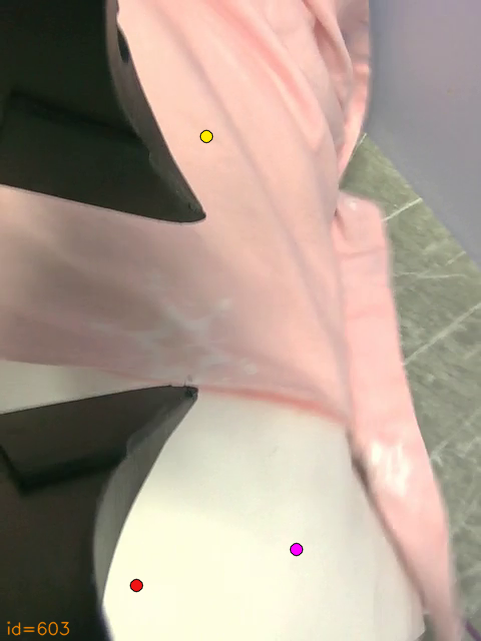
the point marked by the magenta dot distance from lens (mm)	230
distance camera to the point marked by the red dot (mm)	194
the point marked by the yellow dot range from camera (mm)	238
